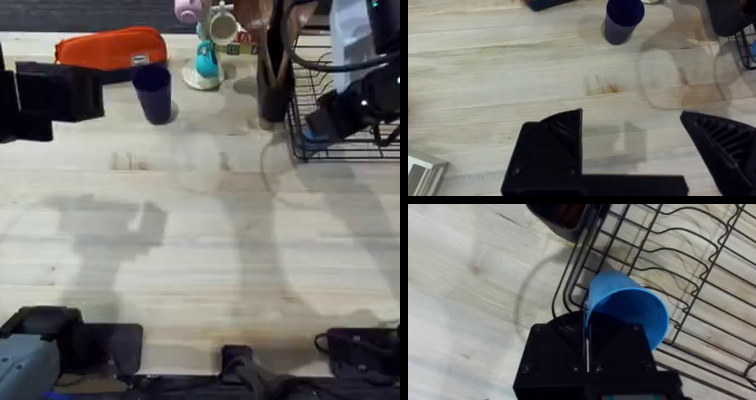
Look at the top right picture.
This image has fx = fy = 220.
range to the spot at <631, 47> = 523 mm.
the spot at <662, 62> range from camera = 518 mm.
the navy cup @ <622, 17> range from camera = 498 mm.
